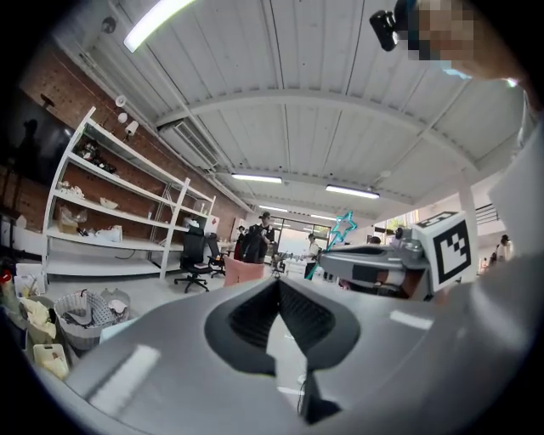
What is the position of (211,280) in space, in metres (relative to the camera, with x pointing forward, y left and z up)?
(2.499, 1.361, -1.421)

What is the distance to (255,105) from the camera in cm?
140.5

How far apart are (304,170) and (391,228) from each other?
6.91 metres

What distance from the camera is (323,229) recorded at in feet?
15.97

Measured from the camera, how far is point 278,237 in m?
5.09

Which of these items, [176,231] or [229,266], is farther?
[176,231]

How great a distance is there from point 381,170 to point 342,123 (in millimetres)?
1310

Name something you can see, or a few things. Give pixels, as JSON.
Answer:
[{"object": "star", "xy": [343, 228]}]

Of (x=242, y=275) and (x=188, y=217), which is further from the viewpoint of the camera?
(x=188, y=217)

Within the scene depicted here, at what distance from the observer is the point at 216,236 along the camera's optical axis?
3303 mm

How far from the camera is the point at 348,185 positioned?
268.6cm

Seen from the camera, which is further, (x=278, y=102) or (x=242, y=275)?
(x=242, y=275)

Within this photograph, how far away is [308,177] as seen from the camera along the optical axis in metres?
2.83

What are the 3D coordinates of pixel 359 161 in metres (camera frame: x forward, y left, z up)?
(1.955, -1.545, 0.985)

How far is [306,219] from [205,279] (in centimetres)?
393.6

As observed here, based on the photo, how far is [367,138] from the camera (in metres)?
1.44

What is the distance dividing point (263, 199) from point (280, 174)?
1.94 metres

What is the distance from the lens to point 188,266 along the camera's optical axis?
1.85m
